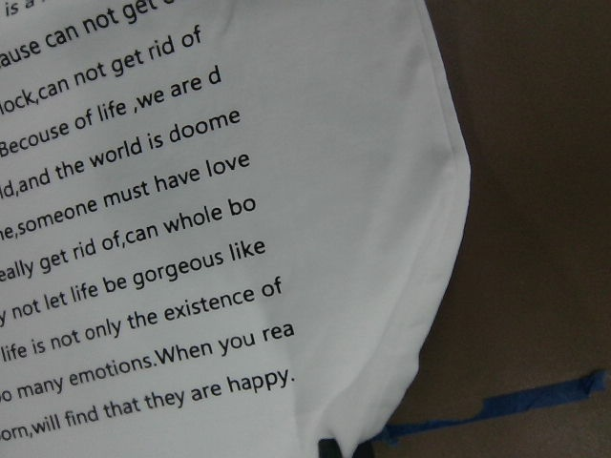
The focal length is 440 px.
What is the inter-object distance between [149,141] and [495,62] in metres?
0.176

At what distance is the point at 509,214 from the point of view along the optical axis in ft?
0.685

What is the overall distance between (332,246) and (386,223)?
0.094ft

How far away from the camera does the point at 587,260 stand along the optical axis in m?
0.204

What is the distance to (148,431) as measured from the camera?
0.788ft

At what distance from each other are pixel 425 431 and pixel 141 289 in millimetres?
163

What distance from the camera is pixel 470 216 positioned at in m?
0.212

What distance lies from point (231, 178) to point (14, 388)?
0.176m

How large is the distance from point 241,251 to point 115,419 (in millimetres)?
119

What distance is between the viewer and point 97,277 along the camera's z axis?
0.788ft

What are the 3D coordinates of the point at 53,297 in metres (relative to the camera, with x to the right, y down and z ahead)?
(-0.140, 0.039, 0.245)

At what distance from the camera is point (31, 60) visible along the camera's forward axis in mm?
239

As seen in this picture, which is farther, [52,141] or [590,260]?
[52,141]

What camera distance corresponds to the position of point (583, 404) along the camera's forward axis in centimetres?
20.7

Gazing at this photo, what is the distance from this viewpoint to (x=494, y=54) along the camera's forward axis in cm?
20.7

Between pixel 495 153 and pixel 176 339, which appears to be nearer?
pixel 495 153

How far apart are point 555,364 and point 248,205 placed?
0.548ft

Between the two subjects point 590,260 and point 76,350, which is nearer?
point 590,260

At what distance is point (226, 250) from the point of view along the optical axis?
0.229 m

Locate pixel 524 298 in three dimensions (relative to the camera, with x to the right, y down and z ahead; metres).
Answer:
(0.103, 0.034, 0.210)

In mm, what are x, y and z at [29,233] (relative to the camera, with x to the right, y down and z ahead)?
(-155, 3, 245)
